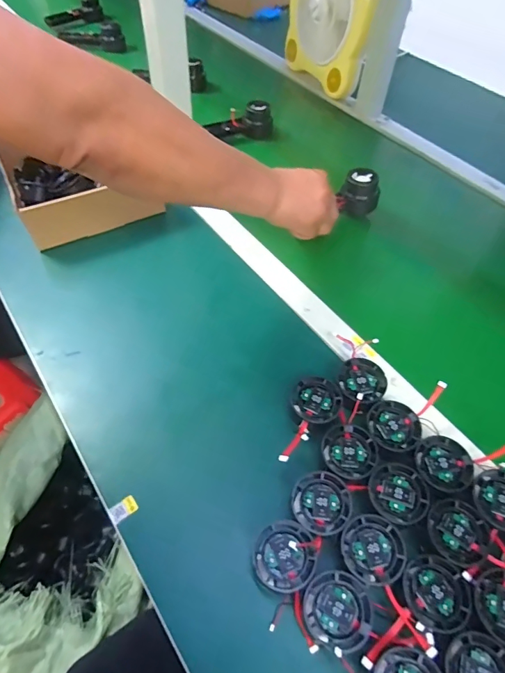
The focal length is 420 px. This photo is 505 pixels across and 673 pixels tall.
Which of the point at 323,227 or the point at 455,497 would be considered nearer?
the point at 455,497

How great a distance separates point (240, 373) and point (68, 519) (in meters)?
0.660

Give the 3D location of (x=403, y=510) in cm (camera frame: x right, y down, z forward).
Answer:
(13.3, 15.4, 37.3)

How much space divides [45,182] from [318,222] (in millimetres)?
394

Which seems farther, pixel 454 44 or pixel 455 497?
pixel 454 44

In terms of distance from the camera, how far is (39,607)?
730mm

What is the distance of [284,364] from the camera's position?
0.499m

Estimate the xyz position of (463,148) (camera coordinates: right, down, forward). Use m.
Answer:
(0.499, -0.445, 0.996)

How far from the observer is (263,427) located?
458mm

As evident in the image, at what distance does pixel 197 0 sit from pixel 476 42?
1214 mm

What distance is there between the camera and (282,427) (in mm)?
456

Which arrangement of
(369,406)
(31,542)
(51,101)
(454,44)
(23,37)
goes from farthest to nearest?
1. (454,44)
2. (31,542)
3. (369,406)
4. (51,101)
5. (23,37)

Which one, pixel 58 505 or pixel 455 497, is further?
pixel 58 505

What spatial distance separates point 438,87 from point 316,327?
0.826 m

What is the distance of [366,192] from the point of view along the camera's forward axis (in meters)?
0.632

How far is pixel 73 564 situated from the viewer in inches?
32.17

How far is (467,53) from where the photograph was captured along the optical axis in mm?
1757

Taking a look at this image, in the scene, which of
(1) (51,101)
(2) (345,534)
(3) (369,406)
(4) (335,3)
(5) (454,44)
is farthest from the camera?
(5) (454,44)

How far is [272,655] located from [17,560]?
701mm

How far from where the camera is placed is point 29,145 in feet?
1.005

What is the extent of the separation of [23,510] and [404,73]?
1.288 metres

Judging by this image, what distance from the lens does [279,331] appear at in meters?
0.529

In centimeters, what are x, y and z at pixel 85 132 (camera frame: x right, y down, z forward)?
(-12.6, -15.4, 31.8)
